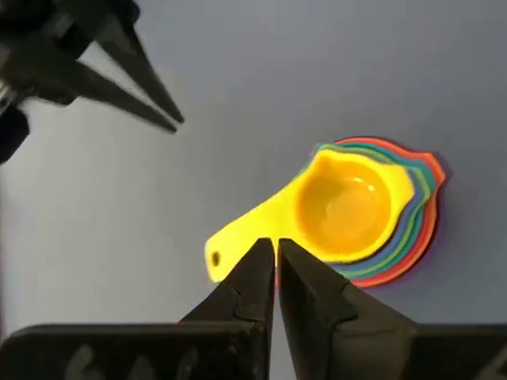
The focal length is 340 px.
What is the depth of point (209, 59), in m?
0.35
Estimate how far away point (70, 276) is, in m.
0.41
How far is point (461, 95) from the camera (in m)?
0.21
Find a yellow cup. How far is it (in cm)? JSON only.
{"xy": [336, 209], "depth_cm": 18.7}
